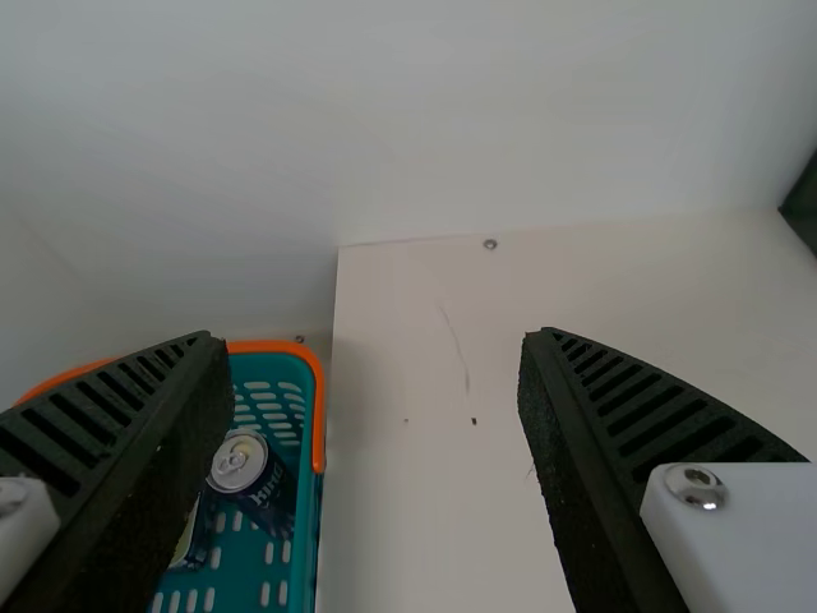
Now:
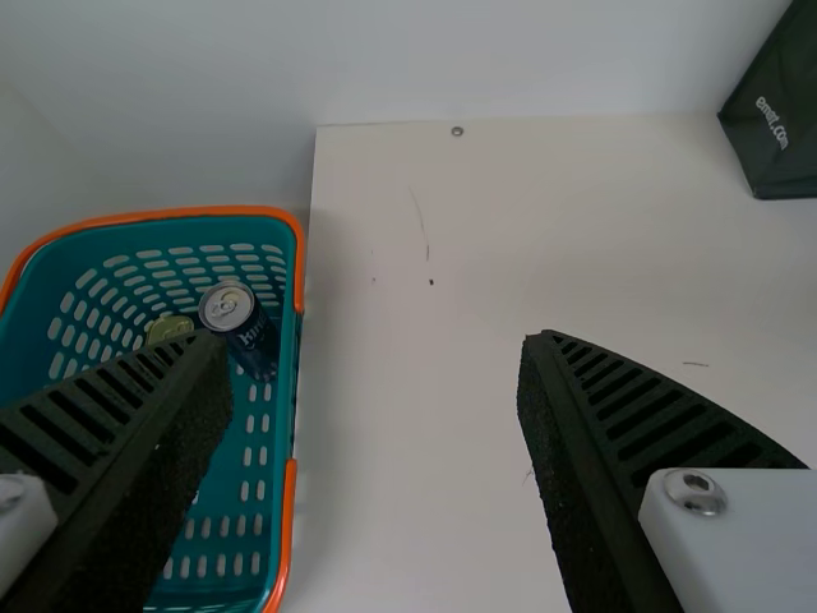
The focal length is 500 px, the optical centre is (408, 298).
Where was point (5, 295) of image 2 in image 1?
out of view
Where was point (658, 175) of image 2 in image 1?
[724, 281]
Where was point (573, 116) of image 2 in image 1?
[616, 221]
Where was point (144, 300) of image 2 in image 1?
hidden
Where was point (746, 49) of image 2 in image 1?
[804, 141]
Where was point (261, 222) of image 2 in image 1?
[276, 359]
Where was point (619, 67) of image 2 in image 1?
[663, 168]
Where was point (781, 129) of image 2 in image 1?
out of view
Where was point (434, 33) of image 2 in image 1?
[460, 148]
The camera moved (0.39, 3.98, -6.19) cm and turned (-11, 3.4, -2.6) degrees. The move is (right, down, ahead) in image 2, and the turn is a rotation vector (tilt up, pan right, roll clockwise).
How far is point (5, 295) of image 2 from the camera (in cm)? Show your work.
In image 1: out of view, so can't triangulate
Depth by eye ≈ 43.7 cm
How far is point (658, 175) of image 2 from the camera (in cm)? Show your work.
In image 1: (724, 281)
Lens distortion: small
Without the rotation = (724, 281) rotated by (11, -3.4, 2.6) degrees = (693, 199)
Shift in x = 693 − 658 = 35 px
Pixels from centre = 693 − 408 = 285 px
Depth = (focal length × move right − pixels from centre × move ahead) / shift = (500 × 0.39 − 285 × (-6.19)) / 35 = (195 − (-1764.15)) / 35 = 1959.15 / 35 = 56.0 cm
